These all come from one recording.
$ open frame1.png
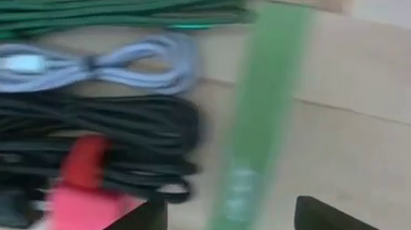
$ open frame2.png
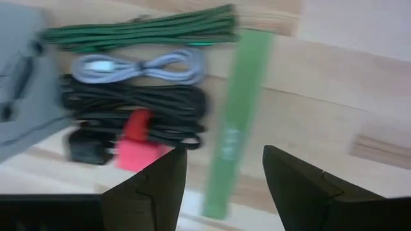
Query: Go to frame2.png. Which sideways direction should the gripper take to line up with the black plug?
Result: left
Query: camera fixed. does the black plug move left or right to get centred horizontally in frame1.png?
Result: right
